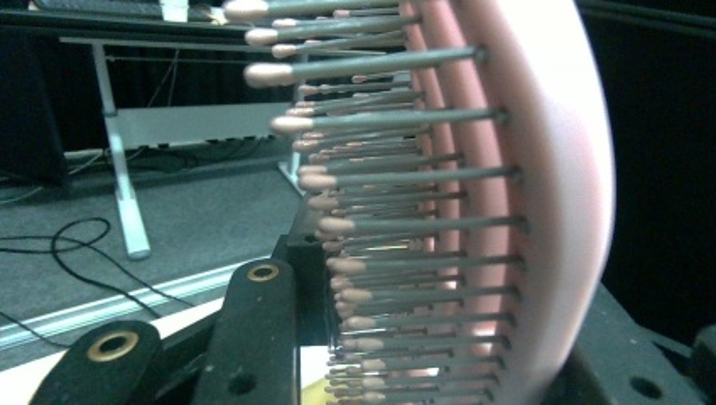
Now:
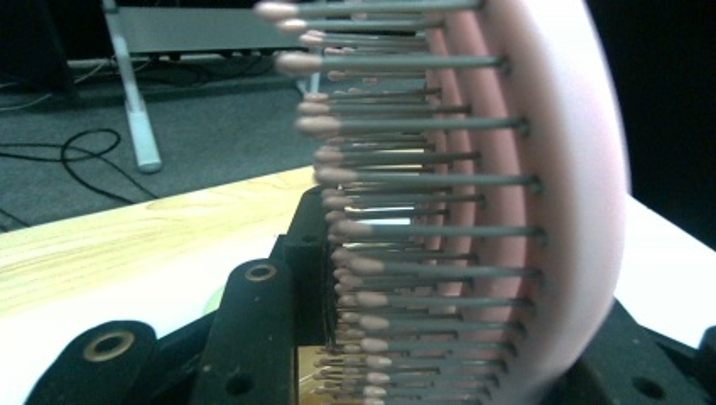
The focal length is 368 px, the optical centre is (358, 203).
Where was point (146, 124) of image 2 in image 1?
[136, 211]
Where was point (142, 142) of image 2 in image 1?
[132, 230]
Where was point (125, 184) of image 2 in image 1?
[115, 272]
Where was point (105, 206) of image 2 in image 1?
[94, 296]
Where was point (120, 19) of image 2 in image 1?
[118, 120]
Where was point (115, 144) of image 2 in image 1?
[105, 232]
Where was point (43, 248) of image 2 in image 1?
hidden
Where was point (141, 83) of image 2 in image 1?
[131, 171]
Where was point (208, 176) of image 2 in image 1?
[196, 260]
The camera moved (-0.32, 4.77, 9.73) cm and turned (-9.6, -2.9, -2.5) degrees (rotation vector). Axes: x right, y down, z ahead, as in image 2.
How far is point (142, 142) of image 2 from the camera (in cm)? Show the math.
Match in image 1: (132, 230)
Lens distortion: small
Without the rotation = (132, 230) rotated by (9.6, 2.9, 2.5) degrees = (156, 159)
Shift in y = 159 - 142 = 17 px
Pixels from centre = 159 - 203 = -44 px
Depth = (focal length * move down - pixels from centre * move ahead) / shift = (368 * 4.77 - (-44) * 9.73) / 17 = (1755.36 - (-428.12)) / 17 = 2183.48 / 17 = 128.4 cm
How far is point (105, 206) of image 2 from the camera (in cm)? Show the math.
Match in image 1: (94, 296)
Lens distortion: small
Without the rotation = (94, 296) rotated by (9.6, 2.9, 2.5) degrees = (125, 220)
Shift in x = 125 - 105 = 20 px
Pixels from centre = 125 - 358 = -233 px
Depth = (focal length * move right - pixels from centre * move ahead) / shift = (368 * (-0.32) - (-233) * 9.73) / 20 = (-117.76 - (-2267.09)) / 20 = 2149.33 / 20 = 107.5 cm
